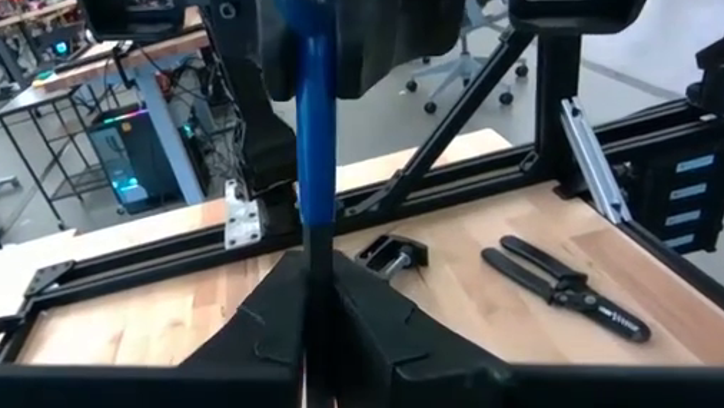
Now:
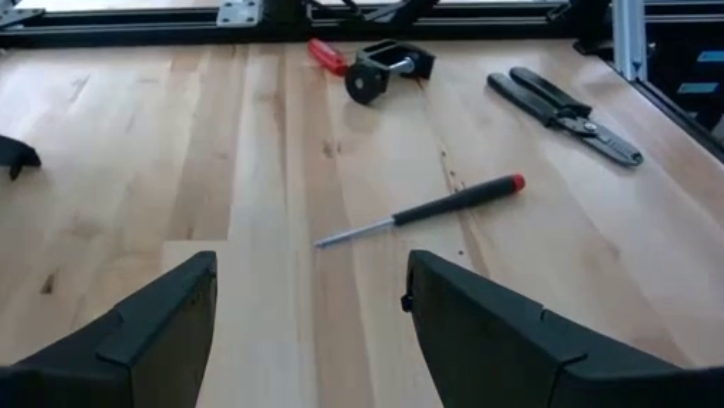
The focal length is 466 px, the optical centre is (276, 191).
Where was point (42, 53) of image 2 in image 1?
[78, 308]
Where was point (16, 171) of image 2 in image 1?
out of view
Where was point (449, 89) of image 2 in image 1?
[449, 272]
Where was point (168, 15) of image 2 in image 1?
[181, 242]
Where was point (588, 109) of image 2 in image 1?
[584, 277]
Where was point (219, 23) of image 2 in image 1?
[227, 246]
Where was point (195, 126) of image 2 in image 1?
hidden
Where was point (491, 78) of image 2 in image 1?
[484, 254]
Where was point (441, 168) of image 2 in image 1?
hidden
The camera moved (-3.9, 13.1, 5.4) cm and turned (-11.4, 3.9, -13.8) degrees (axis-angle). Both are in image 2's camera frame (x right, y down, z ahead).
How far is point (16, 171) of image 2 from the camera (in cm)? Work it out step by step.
Match in image 1: out of view, so can't triangulate
Depth ≈ 39.1 cm
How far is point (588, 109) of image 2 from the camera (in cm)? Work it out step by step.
Match in image 1: (584, 277)
Lens distortion: small
With the camera's turn undone = (584, 277) rotated by (11.4, -3.9, 13.8) degrees = (516, 245)
Parallax in y = 245 − 109 = 136 px
Pixels from centre = 245 − 191 = 54 px
Depth = (focal length × move down − pixels from centre × move ahead) / parallax = (466 × 13.1 − 54 × 5.4) / 136 = (6104.6 − 291.6) / 136 = 5813 / 136 = 42.7 cm
